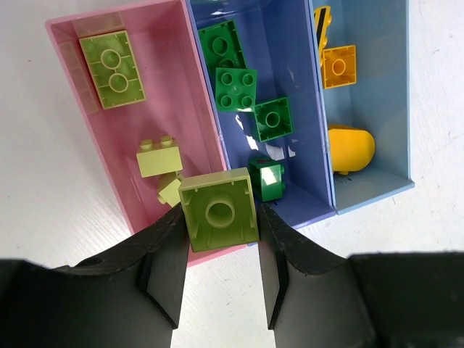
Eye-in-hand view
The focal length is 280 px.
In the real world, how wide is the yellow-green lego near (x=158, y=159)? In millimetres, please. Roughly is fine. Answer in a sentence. To grasp the yellow-green lego near (x=158, y=159), the gripper must open about 31 millimeters.
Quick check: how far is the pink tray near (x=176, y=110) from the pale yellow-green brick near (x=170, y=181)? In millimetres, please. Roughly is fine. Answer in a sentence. The direct distance between the pink tray near (x=176, y=110) and the pale yellow-green brick near (x=170, y=181) works out to 60 millimeters.
